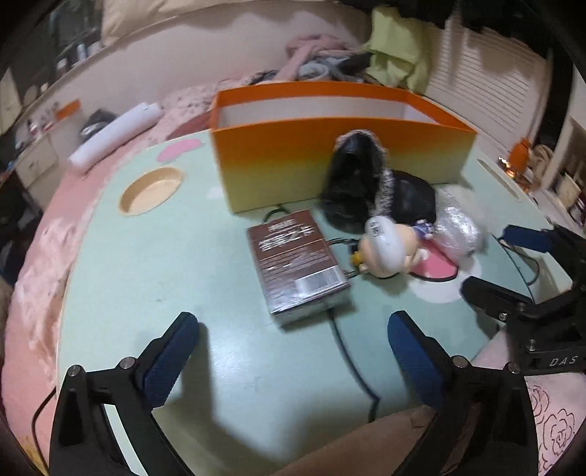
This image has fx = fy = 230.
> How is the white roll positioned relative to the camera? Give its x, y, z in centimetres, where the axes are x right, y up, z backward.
(-79.0, 50.0, -66.7)
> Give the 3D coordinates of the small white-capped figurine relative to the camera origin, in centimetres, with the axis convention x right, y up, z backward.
(4.5, 0.0, -10.3)
